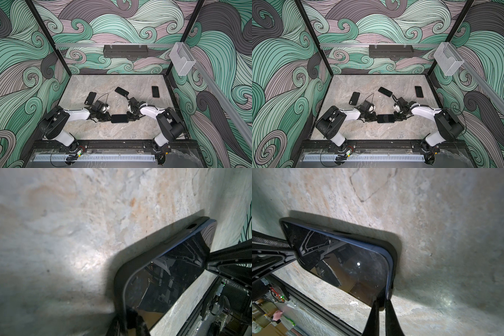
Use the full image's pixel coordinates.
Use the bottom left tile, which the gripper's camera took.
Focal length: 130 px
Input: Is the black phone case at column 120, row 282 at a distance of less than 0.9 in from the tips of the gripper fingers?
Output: no
